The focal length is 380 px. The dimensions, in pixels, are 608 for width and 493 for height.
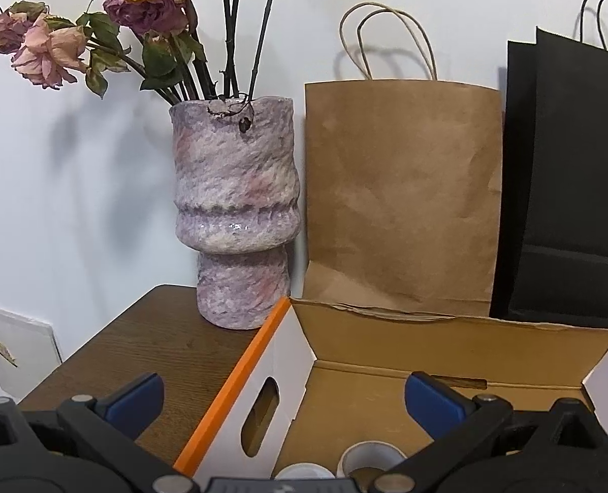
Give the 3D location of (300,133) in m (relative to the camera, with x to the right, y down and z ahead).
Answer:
(-0.003, -0.129, 0.418)

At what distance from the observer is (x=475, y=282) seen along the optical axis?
356mm

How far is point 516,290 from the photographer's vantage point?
1.027ft

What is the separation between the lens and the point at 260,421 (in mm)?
225

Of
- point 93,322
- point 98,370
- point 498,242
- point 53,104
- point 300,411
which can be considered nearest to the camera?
point 300,411

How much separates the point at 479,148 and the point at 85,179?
550mm

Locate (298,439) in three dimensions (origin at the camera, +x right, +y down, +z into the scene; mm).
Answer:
(-3, 141, 252)

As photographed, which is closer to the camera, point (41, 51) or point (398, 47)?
point (41, 51)

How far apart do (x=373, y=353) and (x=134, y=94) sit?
1.481 feet

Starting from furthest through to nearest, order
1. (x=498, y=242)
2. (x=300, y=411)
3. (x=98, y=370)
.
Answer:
1. (x=498, y=242)
2. (x=98, y=370)
3. (x=300, y=411)

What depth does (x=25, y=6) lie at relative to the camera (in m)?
0.287

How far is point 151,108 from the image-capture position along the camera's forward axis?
0.464 meters

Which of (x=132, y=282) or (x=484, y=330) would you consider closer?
(x=484, y=330)

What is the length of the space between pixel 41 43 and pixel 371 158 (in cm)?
32.8

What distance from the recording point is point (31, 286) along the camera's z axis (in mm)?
644

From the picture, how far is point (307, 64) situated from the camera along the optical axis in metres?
0.402

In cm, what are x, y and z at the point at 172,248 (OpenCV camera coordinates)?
(-18.9, 0.1, 52.5)

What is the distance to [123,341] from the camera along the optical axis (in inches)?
14.54

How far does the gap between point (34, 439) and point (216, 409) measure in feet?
0.459

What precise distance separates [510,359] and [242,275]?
0.899ft

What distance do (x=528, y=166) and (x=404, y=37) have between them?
197mm

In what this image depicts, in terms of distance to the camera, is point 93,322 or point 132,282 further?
point 93,322

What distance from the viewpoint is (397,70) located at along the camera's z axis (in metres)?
0.382
